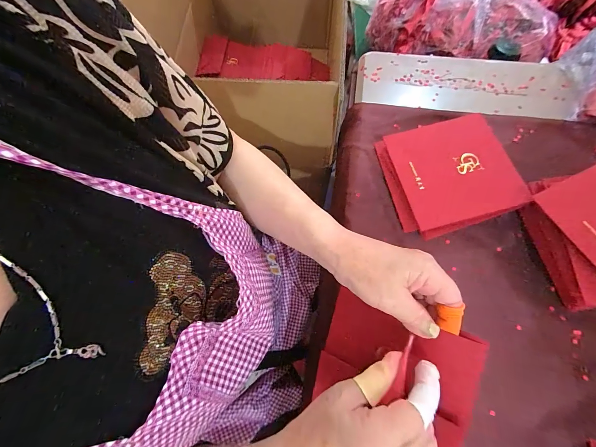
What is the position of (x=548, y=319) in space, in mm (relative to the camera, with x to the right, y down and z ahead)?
(294, 112, 329)

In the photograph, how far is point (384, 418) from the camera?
20.0cm

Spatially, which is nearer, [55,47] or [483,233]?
[55,47]

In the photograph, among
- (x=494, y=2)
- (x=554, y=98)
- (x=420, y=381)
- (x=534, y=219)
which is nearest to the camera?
(x=420, y=381)

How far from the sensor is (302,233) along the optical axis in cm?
27.8

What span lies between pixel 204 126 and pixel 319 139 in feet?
0.862

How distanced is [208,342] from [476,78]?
546mm

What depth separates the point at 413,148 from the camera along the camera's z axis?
37.4 centimetres

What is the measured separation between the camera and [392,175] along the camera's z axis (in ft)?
1.244

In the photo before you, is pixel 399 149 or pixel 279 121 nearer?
pixel 399 149

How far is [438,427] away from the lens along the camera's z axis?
0.233 m

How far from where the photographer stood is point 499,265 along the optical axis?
0.355 m

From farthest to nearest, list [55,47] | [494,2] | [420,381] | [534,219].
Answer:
[494,2], [534,219], [420,381], [55,47]

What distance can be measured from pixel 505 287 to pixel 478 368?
15.1 cm

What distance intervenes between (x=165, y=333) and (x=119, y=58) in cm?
19.0

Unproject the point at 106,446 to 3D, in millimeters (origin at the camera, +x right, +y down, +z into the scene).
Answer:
(-119, 138, 173)

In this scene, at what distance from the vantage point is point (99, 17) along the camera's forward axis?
0.165m

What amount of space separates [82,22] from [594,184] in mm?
474

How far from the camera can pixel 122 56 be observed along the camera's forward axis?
176 mm

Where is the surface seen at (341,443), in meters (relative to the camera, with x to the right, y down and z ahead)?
(0.030, 0.152, 0.195)

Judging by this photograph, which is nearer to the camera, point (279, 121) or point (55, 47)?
point (55, 47)

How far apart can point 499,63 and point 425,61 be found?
0.389 feet

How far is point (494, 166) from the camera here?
0.355m
